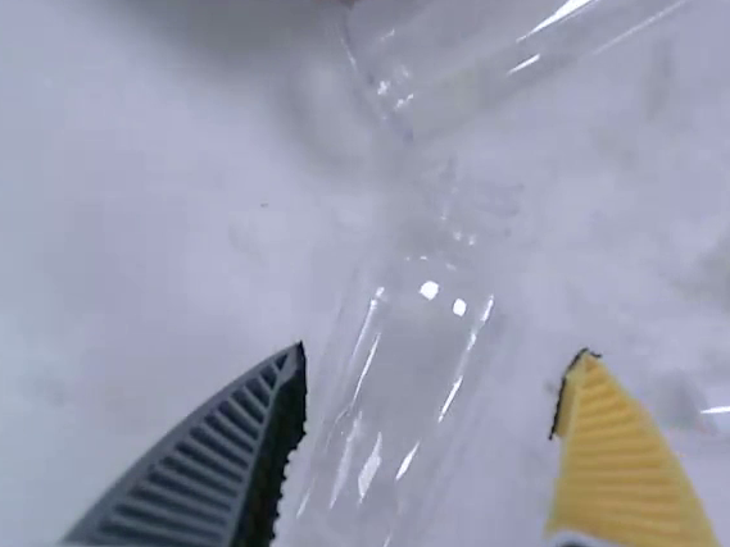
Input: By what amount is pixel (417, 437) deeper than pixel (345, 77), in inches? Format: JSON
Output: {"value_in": 1.2}
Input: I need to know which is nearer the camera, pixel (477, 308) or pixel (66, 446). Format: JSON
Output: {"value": "pixel (477, 308)"}
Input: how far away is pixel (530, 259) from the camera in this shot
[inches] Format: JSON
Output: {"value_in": 6.2}
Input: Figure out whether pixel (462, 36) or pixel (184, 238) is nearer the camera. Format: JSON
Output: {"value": "pixel (462, 36)"}
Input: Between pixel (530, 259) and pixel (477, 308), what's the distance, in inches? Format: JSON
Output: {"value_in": 0.8}
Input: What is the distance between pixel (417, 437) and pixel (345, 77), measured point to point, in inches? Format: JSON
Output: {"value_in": 4.3}
